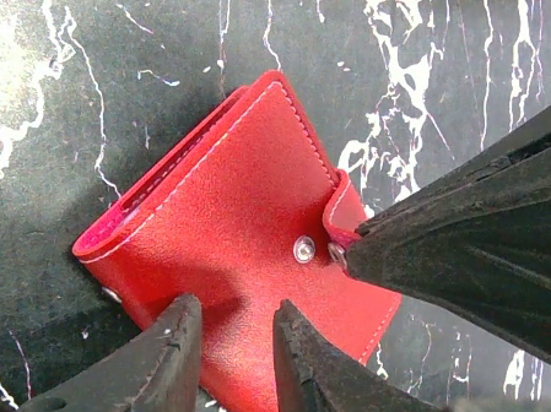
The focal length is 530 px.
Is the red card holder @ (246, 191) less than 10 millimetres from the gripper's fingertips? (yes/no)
no

